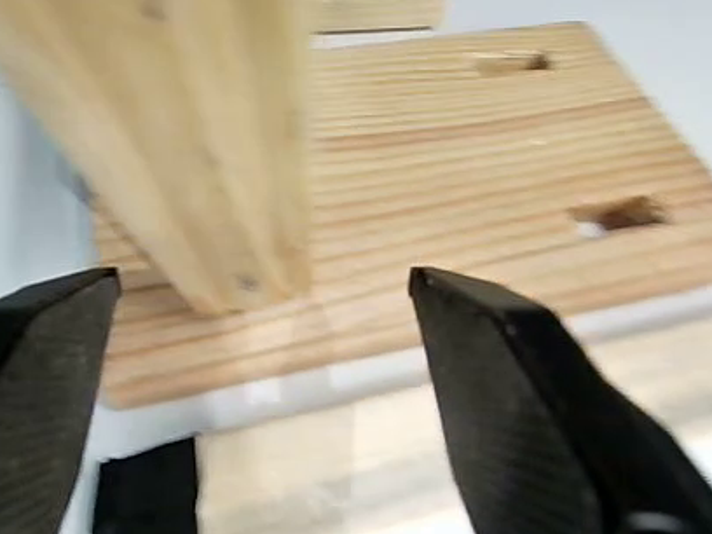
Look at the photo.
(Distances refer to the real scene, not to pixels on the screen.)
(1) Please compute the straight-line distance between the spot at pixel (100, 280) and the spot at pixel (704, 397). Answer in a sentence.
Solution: The distance is about 7.3 in.
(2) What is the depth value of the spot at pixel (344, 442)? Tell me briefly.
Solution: 5.9 in from the camera.
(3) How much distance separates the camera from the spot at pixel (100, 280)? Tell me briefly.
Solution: 3.5 in.
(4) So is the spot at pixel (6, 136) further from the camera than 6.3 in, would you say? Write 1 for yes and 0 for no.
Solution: 1
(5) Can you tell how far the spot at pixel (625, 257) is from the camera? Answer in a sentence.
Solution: Its depth is about 7.7 in.
